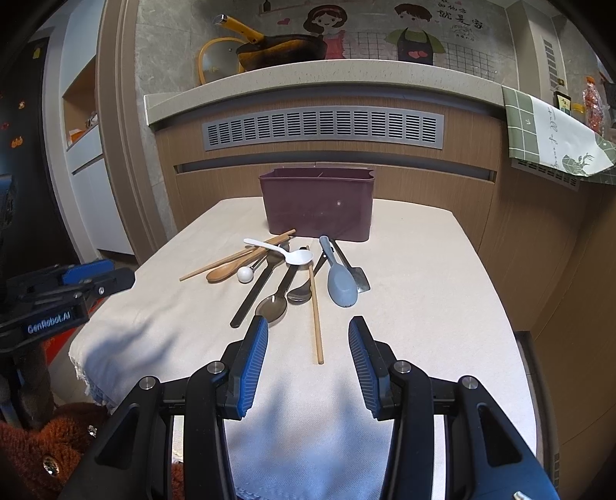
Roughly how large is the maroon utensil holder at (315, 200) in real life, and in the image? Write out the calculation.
Real size ≈ 17.7 cm
Edge pixels: (263, 199), (372, 205)
Apparent size = √((372 - 263)² + (205 - 199)²) = 109 px
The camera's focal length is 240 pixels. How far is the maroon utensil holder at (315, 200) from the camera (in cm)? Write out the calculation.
Depth = focal length · real size / apparent size = 240 · 17.7 / 109 = 39.0 cm
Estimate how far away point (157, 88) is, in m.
0.491
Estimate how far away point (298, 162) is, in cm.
53.2
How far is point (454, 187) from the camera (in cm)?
45.0
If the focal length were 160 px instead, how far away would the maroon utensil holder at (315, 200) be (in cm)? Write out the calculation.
Depth = focal length · real size / apparent size = 160 · 17.7 / 109 = 26.0 cm
